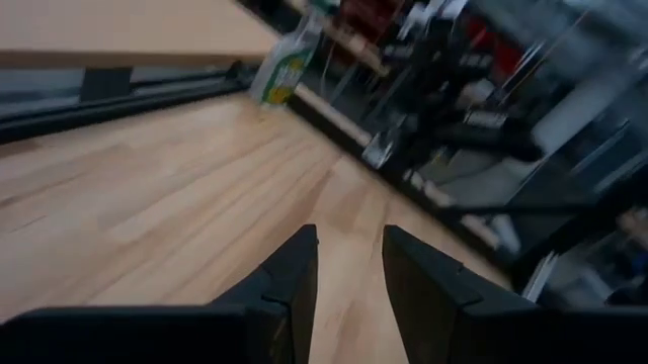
I want to know how far the point at x=340, y=219 is from the camera.
Options: 28.9cm | 15.5cm | 53.8cm
53.8cm
Has the point at x=181, y=117 got more than 20cm of space between it and the camera?
Options: Yes | No
Yes
From where the camera stands, is the point at x=332, y=92 or the point at x=565, y=98 closer?
Options: the point at x=565, y=98 | the point at x=332, y=92
the point at x=332, y=92
What's the depth to the point at x=327, y=337?
Options: 35.8cm | 19.0cm | 67.3cm
35.8cm
Tell me the distance from the viewpoint to the point at x=166, y=115.
Options: 26.9cm | 86.4cm | 48.2cm
48.2cm
How much distance separates the camera from the point at x=107, y=39?
Options: 19.3cm | 74.3cm | 30.2cm | 47.4cm
47.4cm
Estimate how far the point at x=340, y=219 lies from the point at x=166, y=115 in the physical scene.
Options: 48.4cm | 31.0cm | 19.8cm
31.0cm
